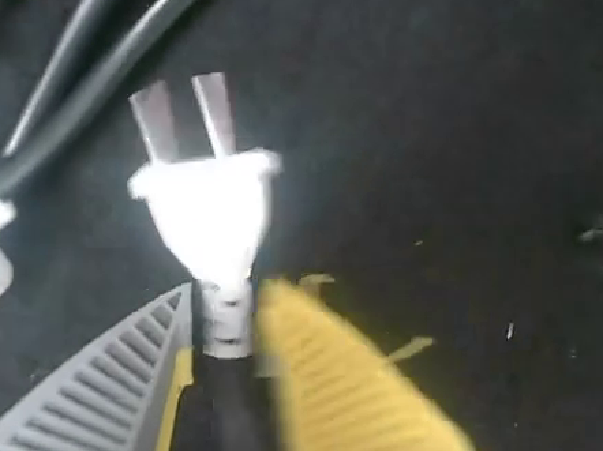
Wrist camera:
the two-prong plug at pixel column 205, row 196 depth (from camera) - 4.5 in
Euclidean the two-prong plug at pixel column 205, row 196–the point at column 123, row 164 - 0.7 in
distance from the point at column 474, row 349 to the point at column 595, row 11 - 2.9 in
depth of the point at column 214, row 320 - 4.8 in
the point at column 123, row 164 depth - 4.5 in
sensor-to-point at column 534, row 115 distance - 5.0 in
